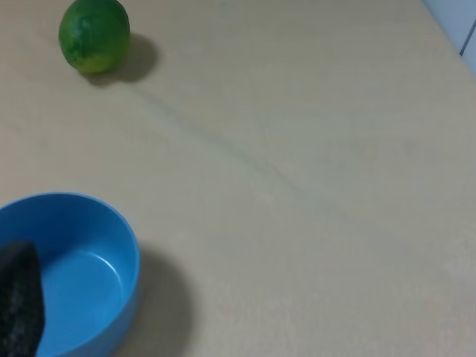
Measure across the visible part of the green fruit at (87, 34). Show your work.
Actual span ≈ 6.6 cm
Endpoints: (58, 34), (130, 34)
Apparent span = 130 − 58 = 72 px
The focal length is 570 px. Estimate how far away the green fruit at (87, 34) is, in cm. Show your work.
Depth = focal length × actual span / apparent span = 570 × 6.6 / 72 = 52.2 cm
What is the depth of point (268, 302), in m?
0.406
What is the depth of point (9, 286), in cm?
11.0
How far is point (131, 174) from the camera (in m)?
0.473
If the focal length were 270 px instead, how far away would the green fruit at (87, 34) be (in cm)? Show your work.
Depth = focal length × actual span / apparent span = 270 × 6.6 / 72 = 24.8 cm
